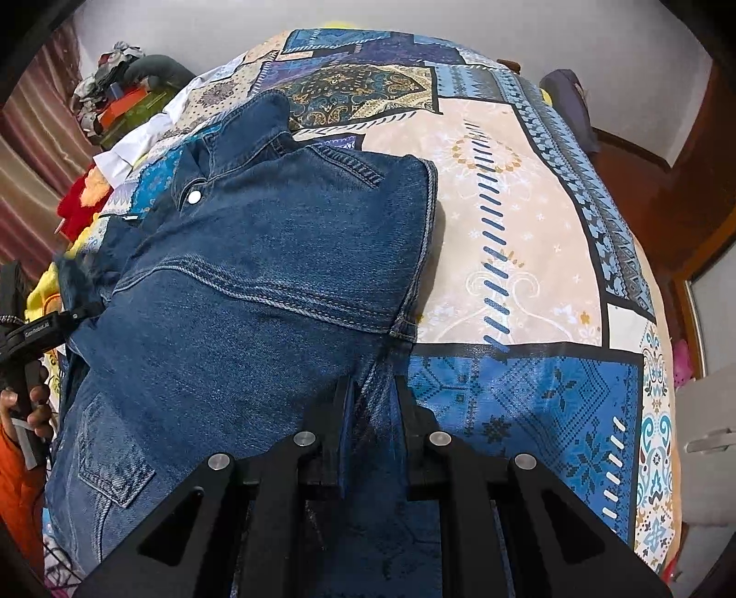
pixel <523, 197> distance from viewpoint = 6.1 inches
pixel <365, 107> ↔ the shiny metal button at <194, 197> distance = 8.4 inches
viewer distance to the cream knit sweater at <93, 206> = Not in frame
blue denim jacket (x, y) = <257, 294>
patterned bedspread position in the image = <528, 221>
